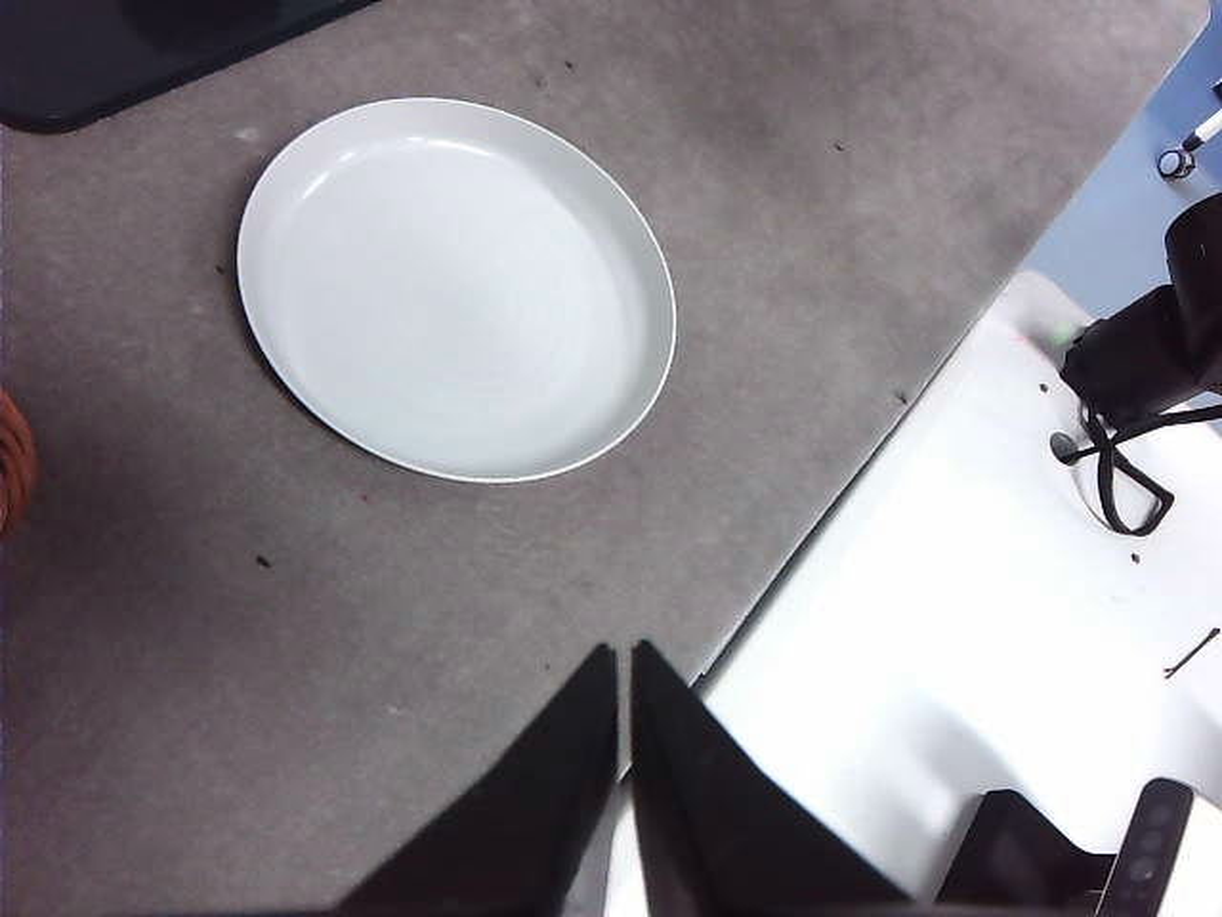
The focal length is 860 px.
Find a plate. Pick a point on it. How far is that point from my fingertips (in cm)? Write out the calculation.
Where the fingertips would meet: at (632, 667), depth ≈ 12.3 cm
Plate: at (455, 285), depth ≈ 38.4 cm
Forward = object depth - fingertip depth = 38.4 - 12.3 = 26.1 cm
Right of the fingertips ≈ -7.6 cm
Down from the fingertips ≈ -10.7 cm
Total distance = sqrt(forward^2 + right^2 + down^2) = sqrt(26.1^2 + (-7.6)^2 + (-10.7)^2) = 29.2 cm
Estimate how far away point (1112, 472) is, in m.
0.50
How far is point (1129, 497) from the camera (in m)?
0.49
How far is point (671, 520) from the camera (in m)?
0.39
